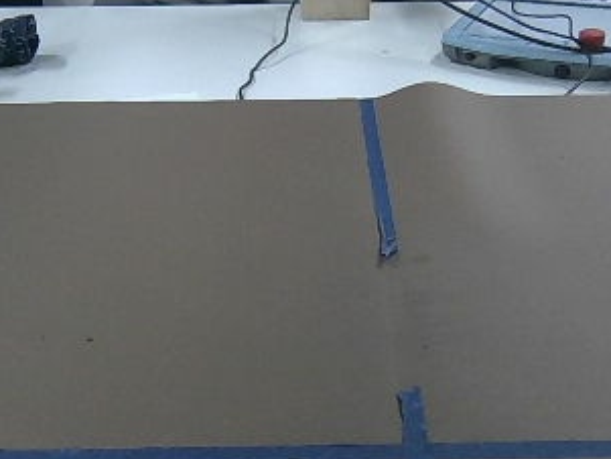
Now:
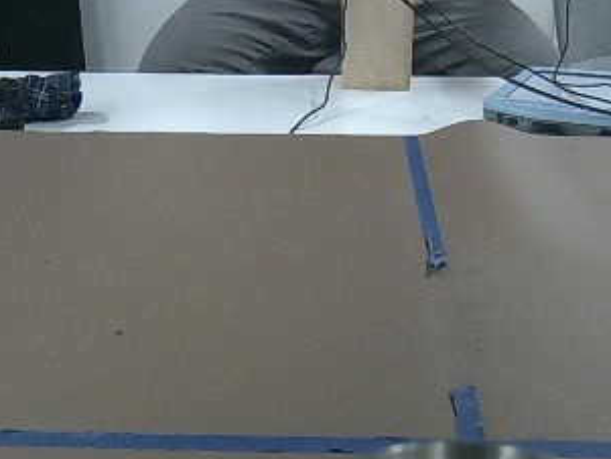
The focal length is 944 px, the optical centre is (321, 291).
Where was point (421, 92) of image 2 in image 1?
[381, 21]
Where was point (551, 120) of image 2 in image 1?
[508, 55]
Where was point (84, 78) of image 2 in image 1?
[40, 17]
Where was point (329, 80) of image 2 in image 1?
[289, 10]
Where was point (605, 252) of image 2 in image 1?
[548, 232]
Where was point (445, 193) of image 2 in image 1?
[398, 168]
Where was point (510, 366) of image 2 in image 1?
[454, 363]
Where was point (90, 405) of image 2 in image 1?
[66, 419]
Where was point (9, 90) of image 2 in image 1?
out of view
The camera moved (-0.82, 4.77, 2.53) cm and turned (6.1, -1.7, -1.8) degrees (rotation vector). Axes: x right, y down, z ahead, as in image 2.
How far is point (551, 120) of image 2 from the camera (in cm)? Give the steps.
Same point in image 1: (508, 55)
Lens distortion: small
Corrected for the turn = (508, 55) rotated by (-6.1, 1.7, 1.8) degrees = (539, 165)
Disparity in y = 165 − 120 = 45 px
Pixels from centre = 165 − 291 = -126 px
Depth = (focal length × move down − pixels from centre × move ahead) ÷ disparity = (944 × 4.77 − (-126) × 2.53) ÷ 45 = (4502.88 − (-318.78)) ÷ 45 = 4821.66 ÷ 45 = 107.1 cm
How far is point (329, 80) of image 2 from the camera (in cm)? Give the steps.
Same point in image 1: (289, 10)
Lens distortion: small
Corrected for the turn = (289, 10) rotated by (-6.1, 1.7, 1.8) degrees = (325, 116)
Disparity in y = 116 − 80 = 36 px
Pixels from centre = 116 − 291 = -175 px
Depth = (focal length × move down − pixels from centre × move ahead) ÷ disparity = (944 × 4.77 − (-175) × 2.53) ÷ 36 = (4502.88 − (-442.75)) ÷ 36 = 4945.63 ÷ 36 = 137.4 cm
